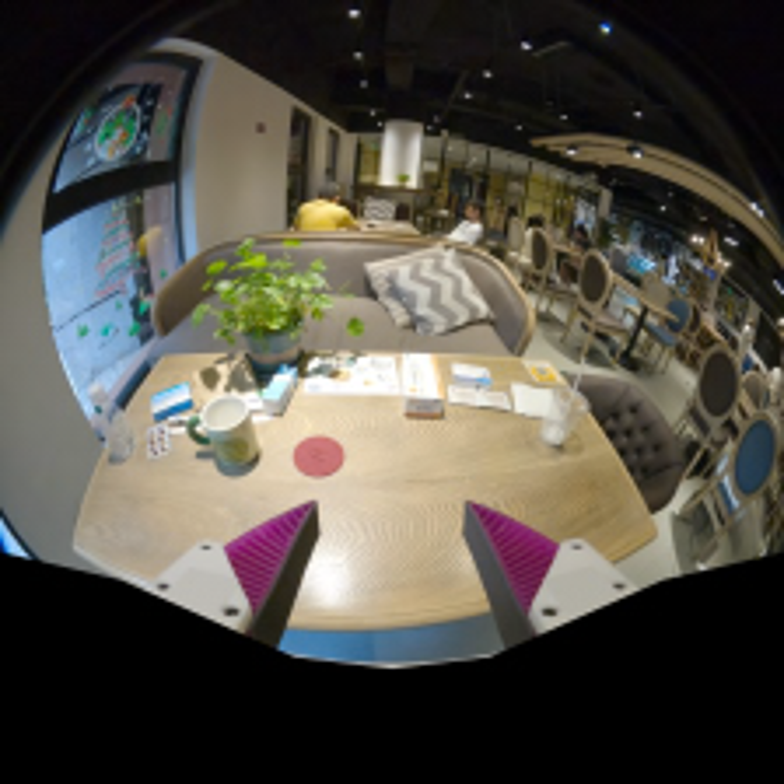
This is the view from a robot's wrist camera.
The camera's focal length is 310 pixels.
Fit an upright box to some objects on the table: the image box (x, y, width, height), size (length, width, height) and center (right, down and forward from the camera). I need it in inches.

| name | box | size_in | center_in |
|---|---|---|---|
| white mug | [189, 396, 70, 73] | [4.4, 3.6, 3.8] | [-11.1, 2.9, 18.0] |

